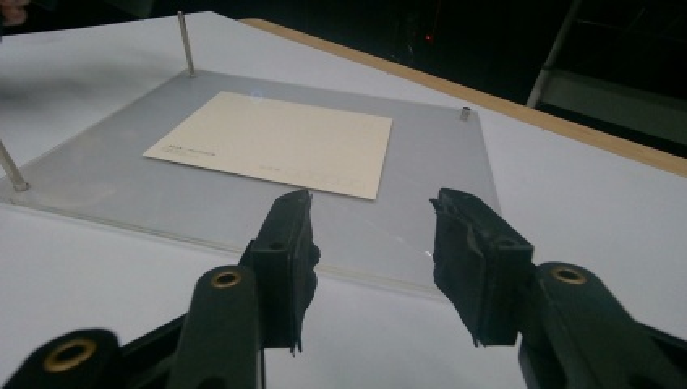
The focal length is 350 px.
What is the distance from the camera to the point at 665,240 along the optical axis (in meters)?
0.251

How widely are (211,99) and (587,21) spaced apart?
63.40 inches

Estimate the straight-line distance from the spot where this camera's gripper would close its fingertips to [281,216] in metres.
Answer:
0.035

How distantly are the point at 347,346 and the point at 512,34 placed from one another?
1784 mm

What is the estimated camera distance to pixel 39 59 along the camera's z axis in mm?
402

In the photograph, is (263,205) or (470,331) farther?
(263,205)

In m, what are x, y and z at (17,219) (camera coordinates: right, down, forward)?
(-0.198, 0.015, 0.213)

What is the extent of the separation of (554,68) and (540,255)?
159.8cm

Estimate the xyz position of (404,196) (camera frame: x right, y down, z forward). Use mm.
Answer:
(46, 2, 263)

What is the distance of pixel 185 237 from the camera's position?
213 mm

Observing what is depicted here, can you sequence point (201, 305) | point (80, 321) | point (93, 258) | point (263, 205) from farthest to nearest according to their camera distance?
point (263, 205) → point (93, 258) → point (80, 321) → point (201, 305)

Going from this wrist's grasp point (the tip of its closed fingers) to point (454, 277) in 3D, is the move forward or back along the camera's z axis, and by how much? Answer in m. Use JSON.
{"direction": "back", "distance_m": 0.024}

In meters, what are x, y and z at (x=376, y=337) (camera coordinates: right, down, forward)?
(0.017, 0.071, 0.174)

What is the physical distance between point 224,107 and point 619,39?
168.0 centimetres

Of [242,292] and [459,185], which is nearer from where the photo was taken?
[242,292]

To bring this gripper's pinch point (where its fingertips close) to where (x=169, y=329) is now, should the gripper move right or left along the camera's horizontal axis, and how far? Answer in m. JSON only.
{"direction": "left", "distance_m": 0.041}

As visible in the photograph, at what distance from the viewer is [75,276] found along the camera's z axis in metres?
0.185

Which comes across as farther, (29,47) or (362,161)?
(29,47)

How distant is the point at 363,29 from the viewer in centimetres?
171.6

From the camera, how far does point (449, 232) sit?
91mm

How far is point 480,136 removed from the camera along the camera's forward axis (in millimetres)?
348

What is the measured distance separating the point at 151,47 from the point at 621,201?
550 mm

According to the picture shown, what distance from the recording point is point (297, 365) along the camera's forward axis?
16.0 cm

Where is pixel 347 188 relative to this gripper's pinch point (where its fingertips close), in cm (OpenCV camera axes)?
(-0.5, -1.1, 15.2)

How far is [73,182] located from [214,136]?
0.106 metres

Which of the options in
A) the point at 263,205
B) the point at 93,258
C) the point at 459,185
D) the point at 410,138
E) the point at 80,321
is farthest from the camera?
the point at 410,138

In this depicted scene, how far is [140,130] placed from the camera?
0.303 m
